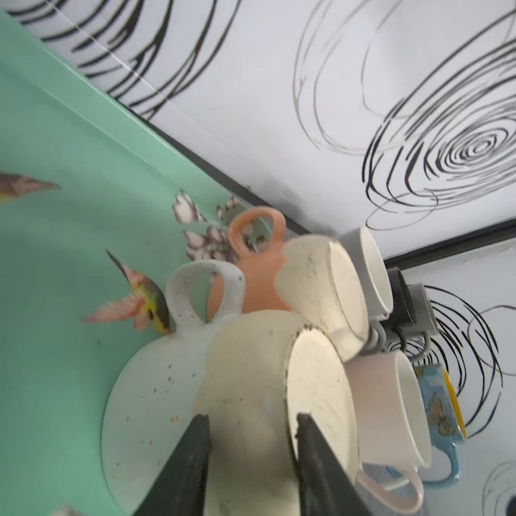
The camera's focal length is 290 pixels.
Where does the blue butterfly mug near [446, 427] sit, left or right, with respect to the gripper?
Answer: right
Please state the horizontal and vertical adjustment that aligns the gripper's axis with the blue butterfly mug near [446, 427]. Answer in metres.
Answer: 0.223 m right, 0.222 m down
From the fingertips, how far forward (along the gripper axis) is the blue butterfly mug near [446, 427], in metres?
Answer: about 0.153 m
